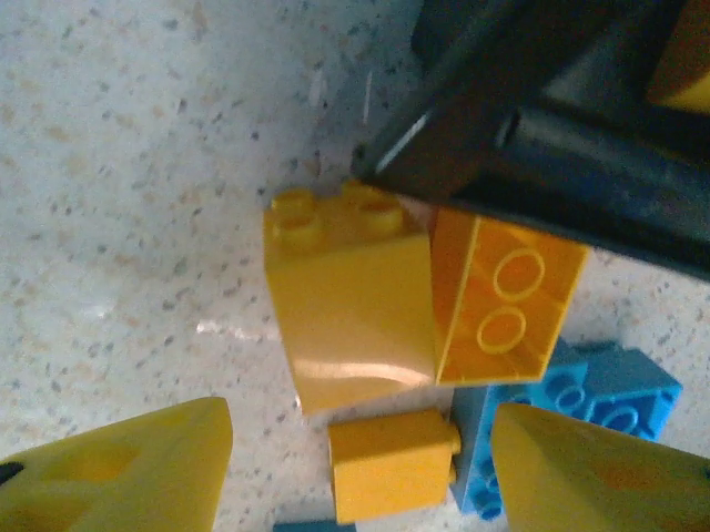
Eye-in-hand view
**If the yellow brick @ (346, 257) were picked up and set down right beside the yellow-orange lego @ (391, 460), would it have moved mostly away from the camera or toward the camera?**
away from the camera

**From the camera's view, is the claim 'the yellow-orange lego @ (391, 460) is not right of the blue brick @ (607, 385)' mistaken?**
no

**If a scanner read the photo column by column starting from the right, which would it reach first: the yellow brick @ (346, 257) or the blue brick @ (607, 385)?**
the blue brick

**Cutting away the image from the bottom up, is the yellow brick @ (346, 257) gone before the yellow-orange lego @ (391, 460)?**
no

